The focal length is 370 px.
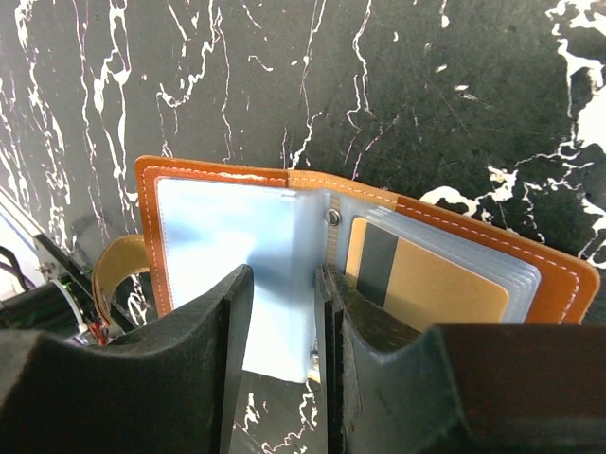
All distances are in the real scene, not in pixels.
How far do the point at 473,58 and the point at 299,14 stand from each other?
2.36 inches

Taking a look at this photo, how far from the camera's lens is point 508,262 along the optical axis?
0.101 m

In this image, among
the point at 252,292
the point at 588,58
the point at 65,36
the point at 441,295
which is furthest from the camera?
the point at 65,36

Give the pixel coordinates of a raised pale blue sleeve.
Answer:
(303, 236)

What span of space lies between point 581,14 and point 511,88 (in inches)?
0.74

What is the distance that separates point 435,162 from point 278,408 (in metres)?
0.171

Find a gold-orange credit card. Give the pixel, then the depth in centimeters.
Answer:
[436, 284], 11.0 centimeters

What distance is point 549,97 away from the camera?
0.089m

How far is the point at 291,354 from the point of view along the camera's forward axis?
0.164 meters

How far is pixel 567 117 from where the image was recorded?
0.089 m

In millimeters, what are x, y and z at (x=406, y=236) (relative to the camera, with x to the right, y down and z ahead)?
(31, 2, 113)

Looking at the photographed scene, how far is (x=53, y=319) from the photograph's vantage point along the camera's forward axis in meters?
0.345

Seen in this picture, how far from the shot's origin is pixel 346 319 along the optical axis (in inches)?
3.48

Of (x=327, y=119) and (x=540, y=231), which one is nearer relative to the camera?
(x=540, y=231)

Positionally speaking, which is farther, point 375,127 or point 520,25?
point 375,127

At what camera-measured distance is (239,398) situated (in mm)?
244

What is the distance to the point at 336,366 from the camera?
0.314 feet

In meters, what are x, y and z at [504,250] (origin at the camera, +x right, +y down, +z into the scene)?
(0.056, 0.006, 0.104)

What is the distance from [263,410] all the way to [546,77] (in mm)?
220
